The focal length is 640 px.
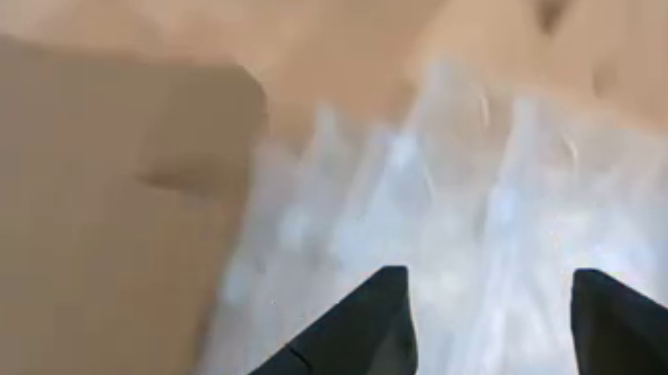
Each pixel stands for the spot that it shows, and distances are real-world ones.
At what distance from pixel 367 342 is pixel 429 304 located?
14.4 cm

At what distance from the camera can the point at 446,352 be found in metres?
0.210

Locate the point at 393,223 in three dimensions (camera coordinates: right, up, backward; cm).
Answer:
(2.2, -1.3, -23.0)

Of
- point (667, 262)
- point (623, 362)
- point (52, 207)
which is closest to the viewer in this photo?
point (623, 362)

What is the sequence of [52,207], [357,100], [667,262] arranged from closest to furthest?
[52,207], [667,262], [357,100]

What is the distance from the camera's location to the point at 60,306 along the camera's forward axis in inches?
7.13

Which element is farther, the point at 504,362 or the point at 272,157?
the point at 272,157

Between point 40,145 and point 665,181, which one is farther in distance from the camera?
point 665,181

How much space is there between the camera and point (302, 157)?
24.4 cm

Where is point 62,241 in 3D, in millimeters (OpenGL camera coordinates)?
(-74, -15, -193)

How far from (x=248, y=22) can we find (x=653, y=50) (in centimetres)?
17.5

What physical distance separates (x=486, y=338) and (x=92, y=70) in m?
0.161

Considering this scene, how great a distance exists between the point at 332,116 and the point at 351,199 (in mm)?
37

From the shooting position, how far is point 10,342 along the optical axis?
176mm

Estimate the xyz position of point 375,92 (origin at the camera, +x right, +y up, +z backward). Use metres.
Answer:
(0.017, 0.038, -0.258)

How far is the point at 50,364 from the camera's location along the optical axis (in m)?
0.172

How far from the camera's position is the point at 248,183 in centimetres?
23.8

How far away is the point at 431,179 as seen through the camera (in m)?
0.238

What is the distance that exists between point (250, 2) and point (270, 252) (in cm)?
11.3

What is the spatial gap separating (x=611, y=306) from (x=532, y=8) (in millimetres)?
221

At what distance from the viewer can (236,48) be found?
10.56 inches

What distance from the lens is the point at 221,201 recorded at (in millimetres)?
221

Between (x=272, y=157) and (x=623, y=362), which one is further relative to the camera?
(x=272, y=157)
